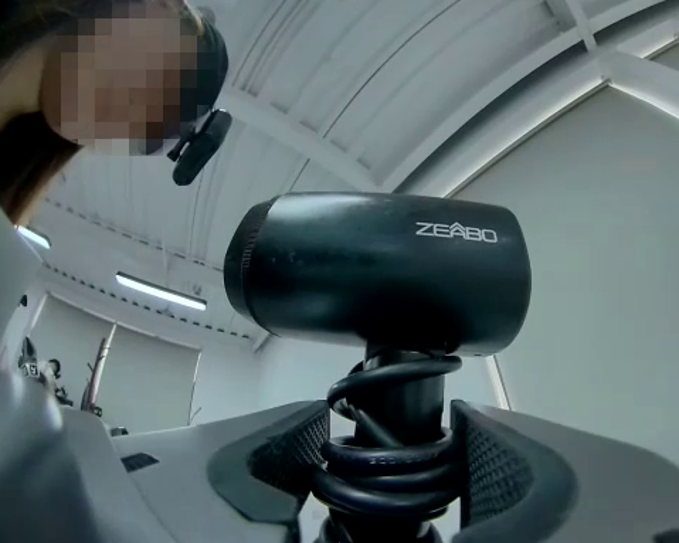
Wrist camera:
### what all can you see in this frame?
A hair dryer with its cord wrapped around the handle, the gripper jaws, a person with a blurred face, ceiling lights and a pale ceiling and walls.

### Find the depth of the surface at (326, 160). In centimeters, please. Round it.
Its depth is about 158 centimeters.

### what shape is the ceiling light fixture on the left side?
Long, thin bar

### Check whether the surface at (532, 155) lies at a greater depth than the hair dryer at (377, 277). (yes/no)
yes

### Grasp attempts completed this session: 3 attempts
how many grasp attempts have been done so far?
3 grasp attempts have been completed this session.

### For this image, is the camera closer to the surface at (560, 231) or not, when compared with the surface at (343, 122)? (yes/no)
yes

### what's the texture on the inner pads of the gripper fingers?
They have a dark, raised grid-like texture.

